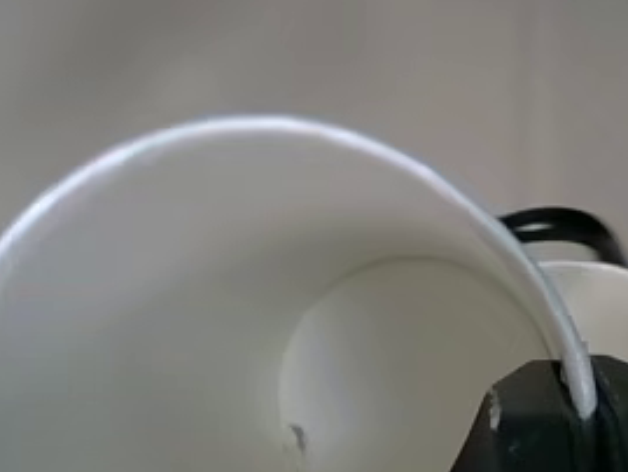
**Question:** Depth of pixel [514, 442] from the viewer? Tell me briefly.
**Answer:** In camera coordinates, pixel [514, 442] has a depth of 7.1 cm.

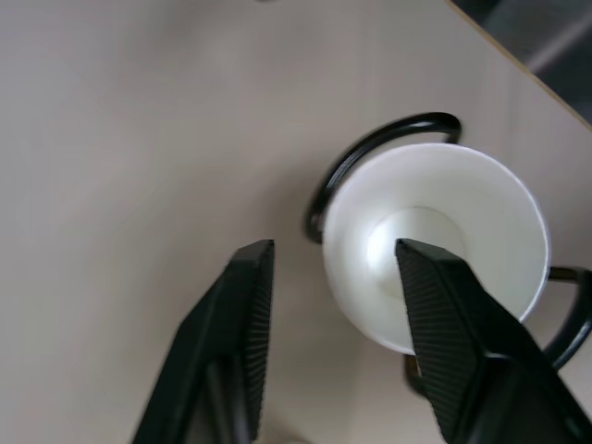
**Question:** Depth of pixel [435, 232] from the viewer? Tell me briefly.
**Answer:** In camera coordinates, pixel [435, 232] has a depth of 18.7 cm.

